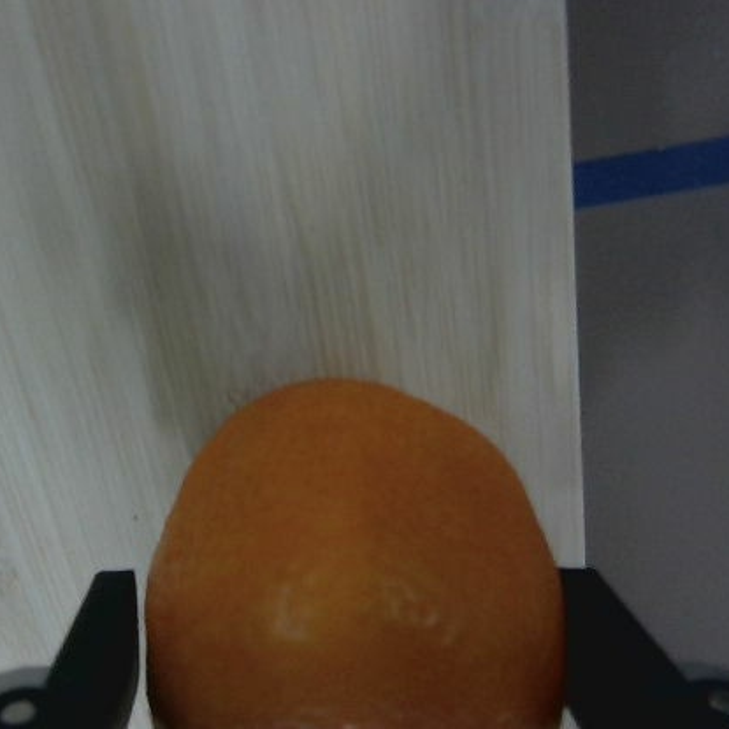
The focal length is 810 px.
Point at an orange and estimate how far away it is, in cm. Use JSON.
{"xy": [355, 571], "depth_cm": 11.6}
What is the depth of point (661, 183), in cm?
16.2
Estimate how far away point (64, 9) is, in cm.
14.2
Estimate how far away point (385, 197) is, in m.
0.155
